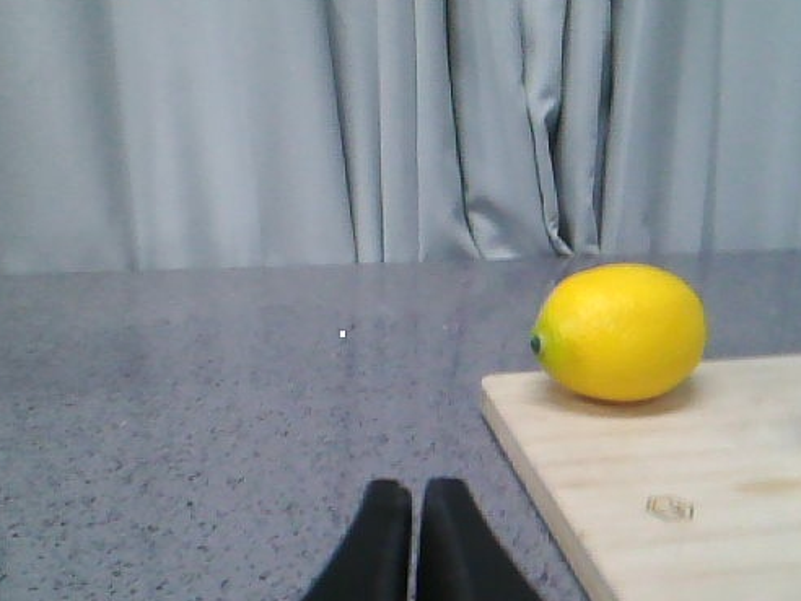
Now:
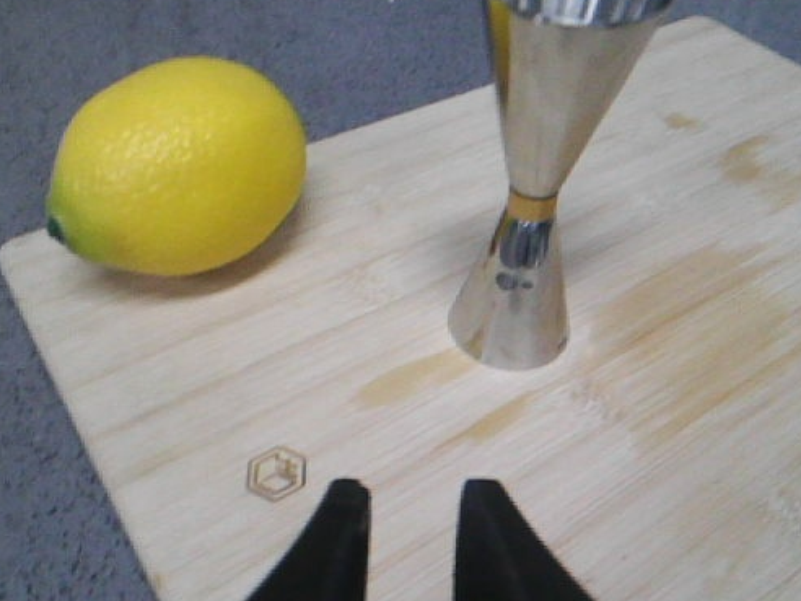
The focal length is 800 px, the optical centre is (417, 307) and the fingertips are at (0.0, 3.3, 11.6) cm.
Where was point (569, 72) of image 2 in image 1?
out of view
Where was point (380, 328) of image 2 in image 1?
[757, 457]
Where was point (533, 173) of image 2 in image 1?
out of view
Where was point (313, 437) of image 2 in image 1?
[700, 497]
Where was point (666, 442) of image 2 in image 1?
out of view
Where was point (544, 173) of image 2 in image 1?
out of view
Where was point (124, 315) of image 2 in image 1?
[563, 417]
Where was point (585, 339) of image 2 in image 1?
out of view
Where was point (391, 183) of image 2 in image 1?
[769, 388]
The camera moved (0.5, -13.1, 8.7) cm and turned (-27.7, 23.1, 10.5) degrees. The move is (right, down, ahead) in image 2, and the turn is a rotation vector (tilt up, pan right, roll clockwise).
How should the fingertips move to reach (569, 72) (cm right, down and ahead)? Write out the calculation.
Match in image 1: out of view, so can't triangulate
Depth by eye ≈ 18.6 cm
Right of the camera = (x - centre x) × depth / focal length = (569 - 417) × 18.6 / 800 = 3.5 cm
Down from the camera = (y - centre y) × depth / focal length = (72 - 307) × 18.6 / 800 = -5.5 cm
Offset = (right, down, depth) - fingertips = (3.5, -5.5, 18.6) - (0.0, 3.3, 11.6) = (3.5, -8.8, 7.0) cm
Is that point where the fingertips would close? no
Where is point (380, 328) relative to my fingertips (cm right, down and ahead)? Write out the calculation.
Match in image 1: (757, 457)
Lens distortion: small
Corrected for the turn = (757, 457) rotated by (27.7, -23.1, -10.5) degrees = (403, 28)
Parallax in y = 28 - 328 = -300 px
Pixels from centre = 28 - 307 = -279 px
Depth = (focal length × move down - pixels from centre × move ahead) / parallax = (800 × (-13.1) - (-279) × 8.7) / (-300) = (-10480 - (-2427.3)) / (-300) = -8052.7 / (-300) = 26.8 cm
Right of the camera = (x - centre x) × depth / focal length = (380 - 417) × 26.8 / 800 = -1.2 cm
Down from the camera = (y - centre y) × depth / focal length = (328 - 307) × 26.8 / 800 = 0.7 cm
Offset = (right, down, depth) - fingertips = (-1.2, 0.7, 26.8) - (0.0, 3.3, 11.6) = (-1.2, -2.6, 15.2) cm
Is that point where the fingertips would close? no
